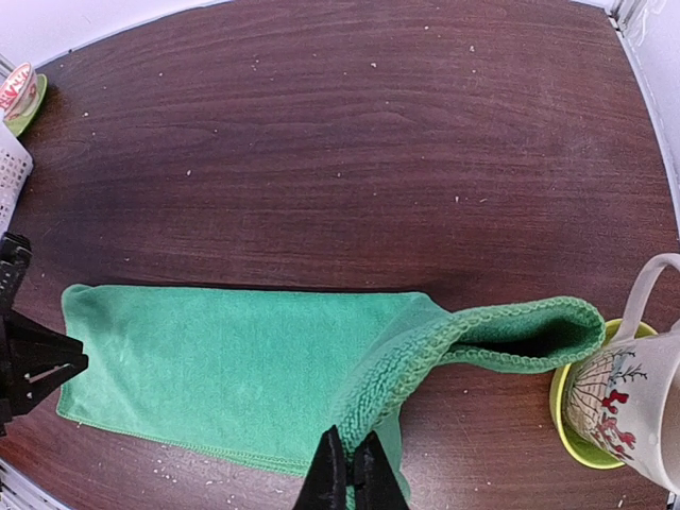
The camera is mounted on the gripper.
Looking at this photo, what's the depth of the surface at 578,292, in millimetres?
Looks like 265mm.
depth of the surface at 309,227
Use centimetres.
31.2cm, roughly.
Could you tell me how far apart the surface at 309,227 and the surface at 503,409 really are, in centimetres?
Around 22.5cm.
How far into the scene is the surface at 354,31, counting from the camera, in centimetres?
That's 36.3cm.
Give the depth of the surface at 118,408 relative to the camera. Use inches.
Around 11.4in.
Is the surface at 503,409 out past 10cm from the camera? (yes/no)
Yes
